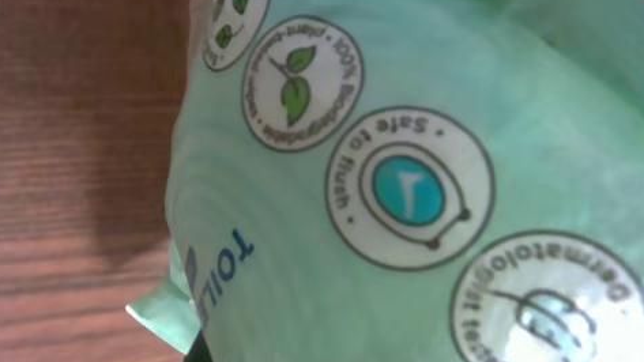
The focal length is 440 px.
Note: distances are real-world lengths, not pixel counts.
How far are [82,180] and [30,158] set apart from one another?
14 mm

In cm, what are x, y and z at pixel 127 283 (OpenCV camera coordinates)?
(-6.0, 3.2, 13.2)

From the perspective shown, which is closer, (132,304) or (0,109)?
(0,109)

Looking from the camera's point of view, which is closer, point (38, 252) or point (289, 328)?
point (289, 328)

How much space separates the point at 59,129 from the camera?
0.11 m

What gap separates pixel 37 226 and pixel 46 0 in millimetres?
60

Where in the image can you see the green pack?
(413, 189)

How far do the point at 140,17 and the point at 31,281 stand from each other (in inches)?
3.18

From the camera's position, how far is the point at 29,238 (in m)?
0.12

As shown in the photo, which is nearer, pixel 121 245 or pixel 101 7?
pixel 101 7

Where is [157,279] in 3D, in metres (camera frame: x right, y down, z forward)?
(-0.052, 0.031, 0.136)

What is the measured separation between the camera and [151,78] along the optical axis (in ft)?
0.38

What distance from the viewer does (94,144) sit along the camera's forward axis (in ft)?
0.38

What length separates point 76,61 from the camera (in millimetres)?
106

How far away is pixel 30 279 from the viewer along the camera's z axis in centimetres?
11.9

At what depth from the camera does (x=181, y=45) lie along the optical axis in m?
0.12

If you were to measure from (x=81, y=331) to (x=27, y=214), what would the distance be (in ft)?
0.14

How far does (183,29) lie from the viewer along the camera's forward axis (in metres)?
0.12
